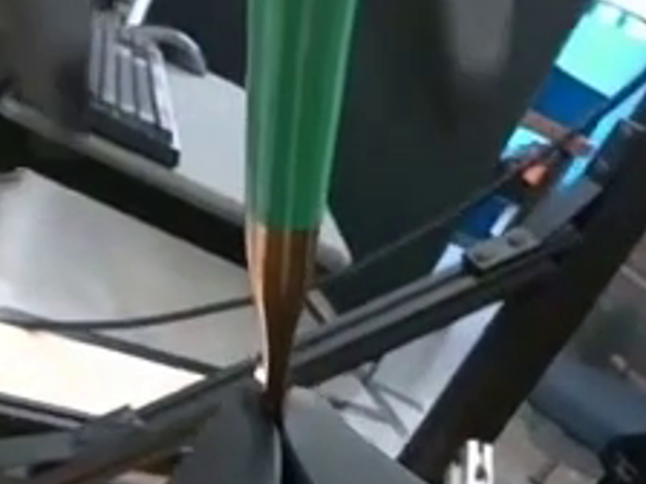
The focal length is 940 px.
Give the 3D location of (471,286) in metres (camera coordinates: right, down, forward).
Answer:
(0.074, 0.023, 0.495)

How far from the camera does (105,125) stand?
81.1 cm

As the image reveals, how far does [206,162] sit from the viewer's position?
0.905 m

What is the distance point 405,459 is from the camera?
555mm

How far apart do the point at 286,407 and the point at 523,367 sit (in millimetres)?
455

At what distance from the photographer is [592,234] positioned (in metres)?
0.509

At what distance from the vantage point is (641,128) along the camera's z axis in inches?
19.80

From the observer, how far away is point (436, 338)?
567mm

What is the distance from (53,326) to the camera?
609 millimetres

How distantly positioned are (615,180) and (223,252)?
436 millimetres

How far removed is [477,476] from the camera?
54.8 centimetres

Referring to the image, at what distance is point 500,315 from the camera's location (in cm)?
52.9

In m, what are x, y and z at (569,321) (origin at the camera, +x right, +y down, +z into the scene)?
(0.131, 0.044, 0.529)

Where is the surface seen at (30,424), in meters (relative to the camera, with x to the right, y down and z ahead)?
(-0.156, 0.098, 0.480)
